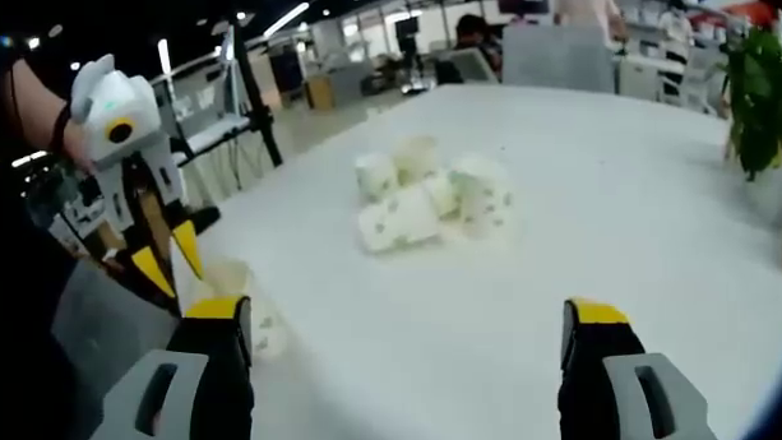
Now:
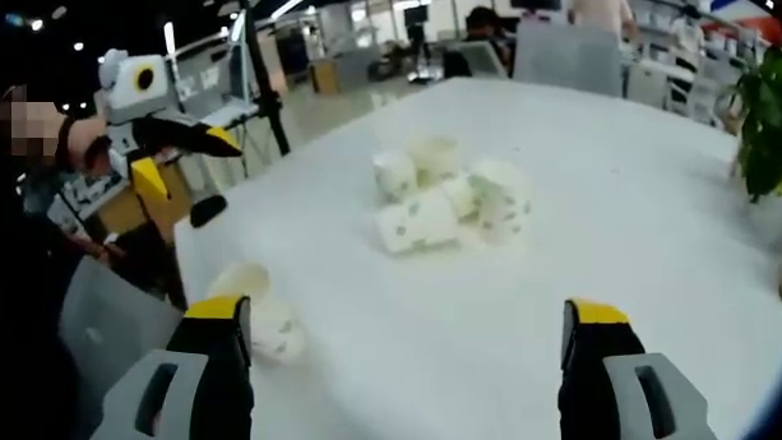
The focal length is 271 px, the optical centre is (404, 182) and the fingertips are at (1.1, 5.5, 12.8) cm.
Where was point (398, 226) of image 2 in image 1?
[377, 224]
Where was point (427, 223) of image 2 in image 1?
[407, 220]
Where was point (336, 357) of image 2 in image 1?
[318, 355]
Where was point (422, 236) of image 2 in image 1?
[403, 233]
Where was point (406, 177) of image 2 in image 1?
[386, 178]
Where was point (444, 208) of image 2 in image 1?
[423, 204]
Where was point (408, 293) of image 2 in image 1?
[390, 291]
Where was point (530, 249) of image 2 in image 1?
[513, 243]
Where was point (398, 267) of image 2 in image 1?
[381, 265]
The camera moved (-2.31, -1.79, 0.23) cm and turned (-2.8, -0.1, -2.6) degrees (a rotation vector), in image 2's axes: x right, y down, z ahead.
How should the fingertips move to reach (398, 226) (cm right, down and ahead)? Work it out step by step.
In image 1: (377, 224)
Lens distortion: small
Corrected for the turn = (377, 224) rotated by (2.8, 0.1, 2.6) degrees = (376, 209)
Shift in x = 376 - 398 = -22 px
Pixels from centre = 376 - 404 = -28 px
Depth = (focal length × move right - pixels from centre × move ahead) / shift = (271 × (-2.31) - (-28) × 0.23) / (-22) = (-626.01 - (-6.44)) / (-22) = -619.57 / (-22) = 28.2 cm
Right of the camera = (x - centre x) × depth / focal length = (398 - 404) × 28.2 / 271 = -0.6 cm
Down from the camera = (y - centre y) × depth / focal length = (226 - 182) × 28.2 / 271 = 4.6 cm
Offset = (right, down, depth) - fingertips = (-0.6, 4.6, 28.2) - (1.1, 5.5, 12.8) = (-1.7, -0.9, 15.4) cm
Would the fingertips close on that exact spot? no
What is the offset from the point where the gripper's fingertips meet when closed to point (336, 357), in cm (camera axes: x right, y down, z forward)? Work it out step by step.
In image 1: (318, 355)
Lens distortion: noticeable, but triangulation still works here
Corrected for the turn = (318, 355) rotated by (2.8, 0.1, 2.6) degrees = (314, 333)
Shift in y = 333 - 357 = -24 px
Pixels from centre = 333 - 182 = 151 px
Depth = (focal length × move down - pixels from centre × move ahead) / shift = (271 × (-1.79) - 151 × 0.23) / (-24) = (-485.09 - 34.73) / (-24) = -519.82 / (-24) = 21.7 cm
Right of the camera ≈ -6.6 cm
Down from the camera ≈ 17.0 cm
Offset = (right, down, depth) - fingertips = (-6.6, 17.0, 21.7) - (1.1, 5.5, 12.8) = (-7.7, 11.5, 8.9) cm
Would the fingertips close on that exact spot? no
